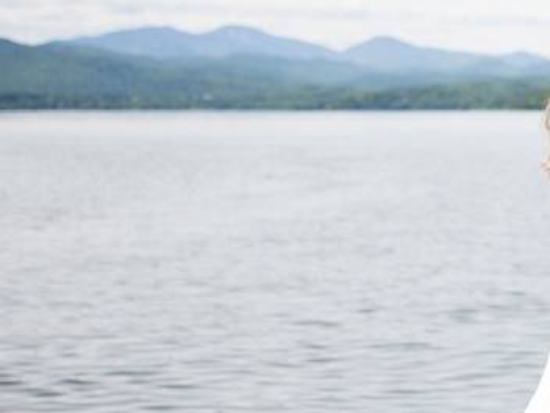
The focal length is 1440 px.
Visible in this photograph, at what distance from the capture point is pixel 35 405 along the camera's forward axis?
15.6 metres

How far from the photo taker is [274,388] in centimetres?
1651

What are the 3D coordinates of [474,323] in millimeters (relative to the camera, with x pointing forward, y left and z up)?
(22049, -3055, -1795)

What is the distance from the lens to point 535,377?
1701cm

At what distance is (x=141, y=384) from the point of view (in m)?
16.9

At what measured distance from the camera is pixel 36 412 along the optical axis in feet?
50.0

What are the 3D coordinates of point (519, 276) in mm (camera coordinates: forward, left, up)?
(28568, -4878, -1403)

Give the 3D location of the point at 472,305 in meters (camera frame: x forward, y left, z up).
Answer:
(24.12, -3.32, -1.68)

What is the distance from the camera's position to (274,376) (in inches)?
685

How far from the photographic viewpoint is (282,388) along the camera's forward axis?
16.5 meters

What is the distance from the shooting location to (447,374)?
17326 mm

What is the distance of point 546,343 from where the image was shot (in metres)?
19.7
